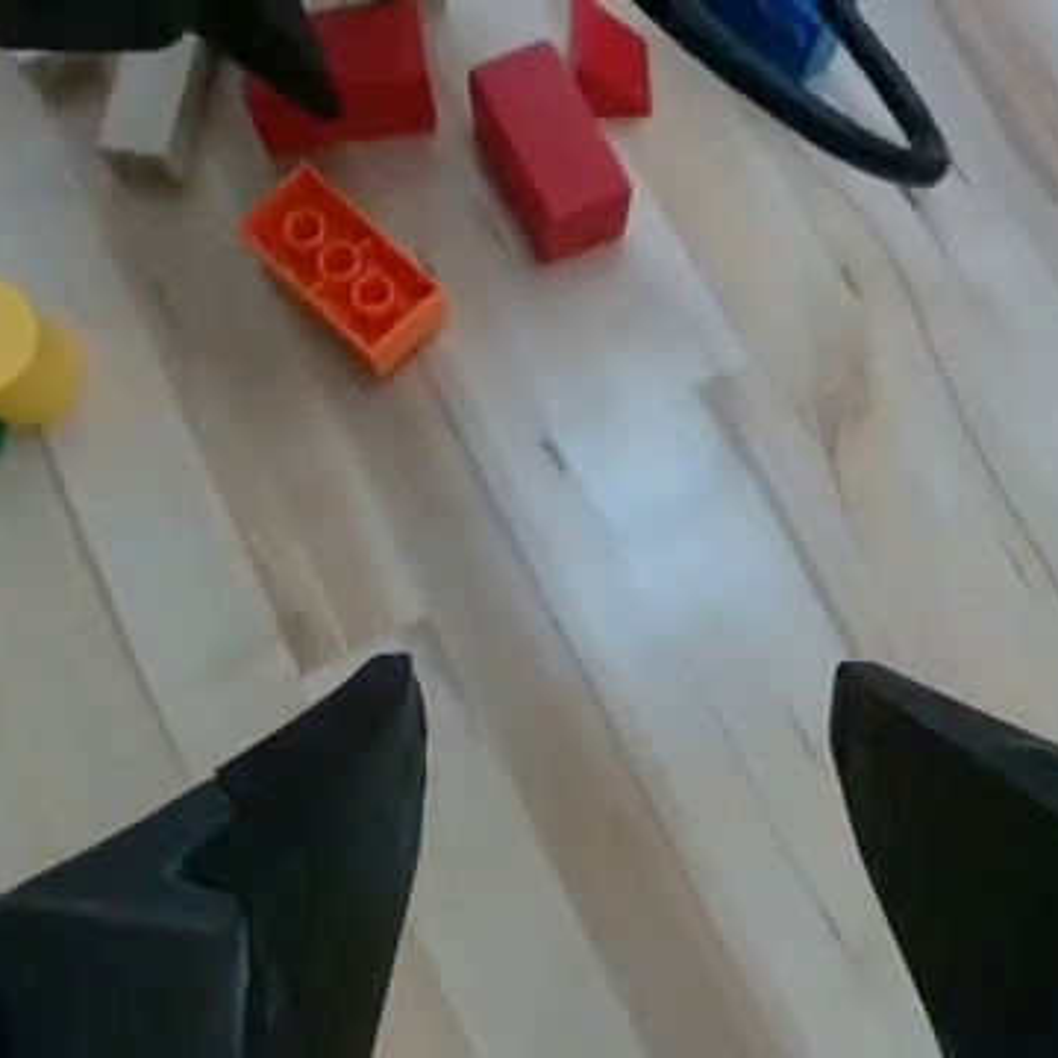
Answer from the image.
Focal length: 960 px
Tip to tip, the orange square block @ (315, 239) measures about 7.0 cm.
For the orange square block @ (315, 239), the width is 3.4 cm.
